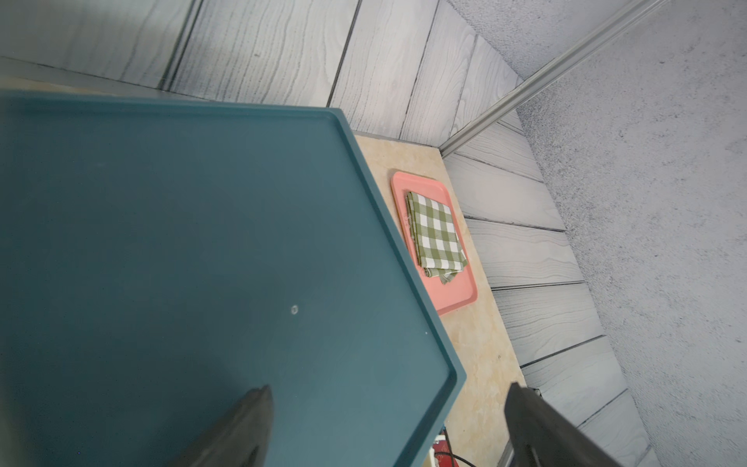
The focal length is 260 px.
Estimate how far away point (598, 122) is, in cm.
58.5
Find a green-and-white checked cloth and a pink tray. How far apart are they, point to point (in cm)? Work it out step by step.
Green-and-white checked cloth: at (439, 253), depth ≈ 59.0 cm
Pink tray: at (455, 294), depth ≈ 60.6 cm
Offset in the image plane ≈ 9.6 cm
Depth offset = 60.6 - 59.0 = 1.6 cm
Distance = sqrt(offset in the image plane^2 + depth offset^2) = sqrt(9.6^2 + 1.6^2) = 9.7 cm
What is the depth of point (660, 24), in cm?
50.6
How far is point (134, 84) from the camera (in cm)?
30.0
